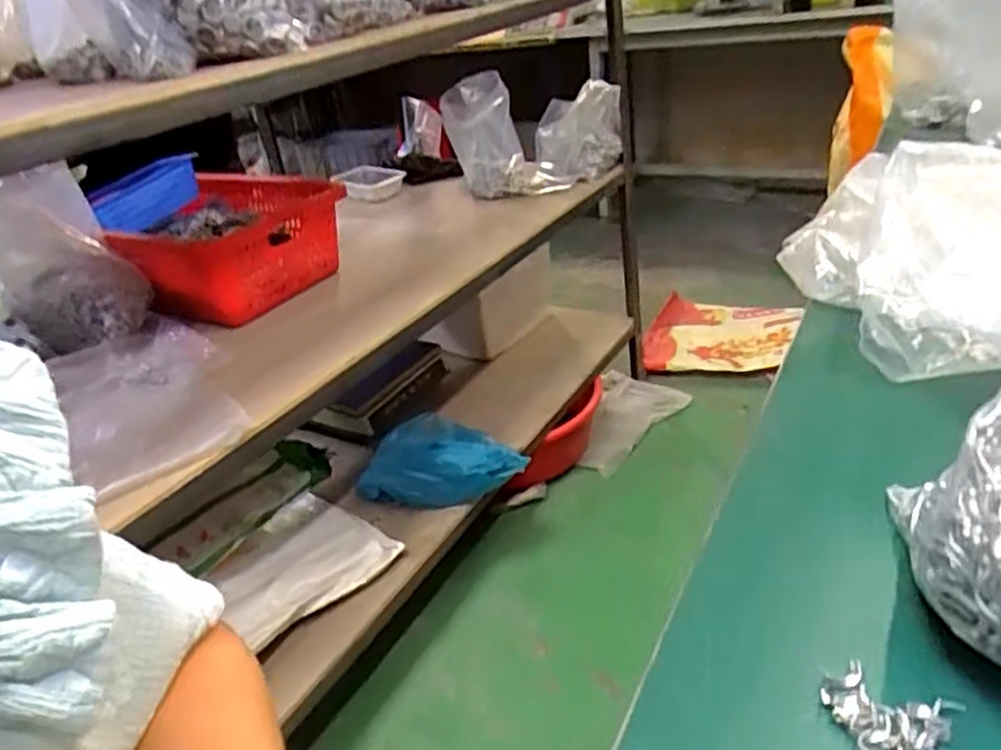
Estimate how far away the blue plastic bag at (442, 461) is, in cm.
131.8
